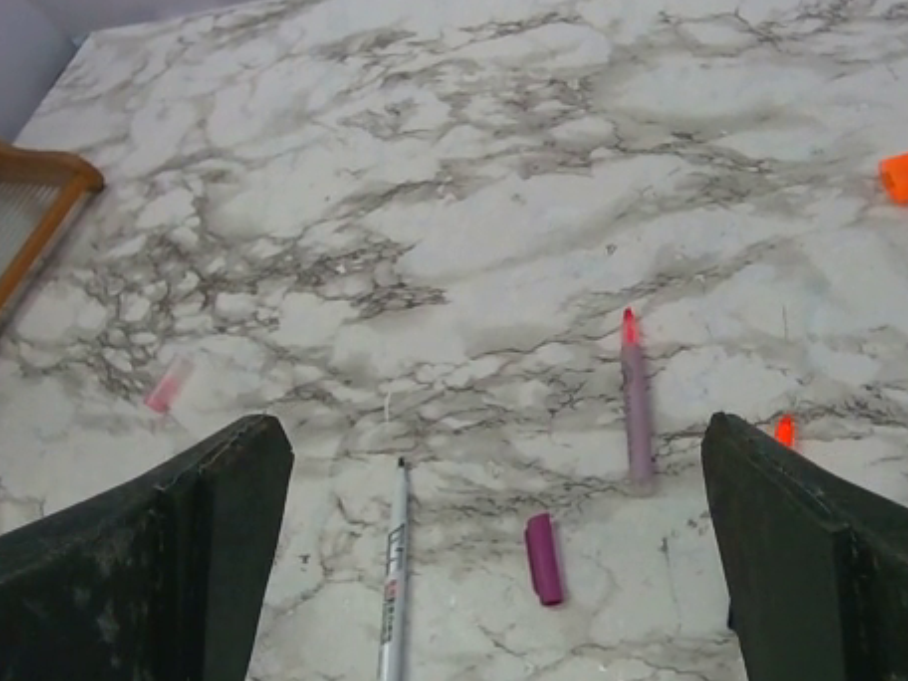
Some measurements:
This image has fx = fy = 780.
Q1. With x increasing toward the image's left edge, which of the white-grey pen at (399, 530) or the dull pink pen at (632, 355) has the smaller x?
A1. The dull pink pen

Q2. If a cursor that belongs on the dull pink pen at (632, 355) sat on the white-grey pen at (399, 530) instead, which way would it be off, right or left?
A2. Left

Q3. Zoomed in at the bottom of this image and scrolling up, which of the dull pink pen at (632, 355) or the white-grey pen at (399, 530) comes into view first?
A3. The white-grey pen

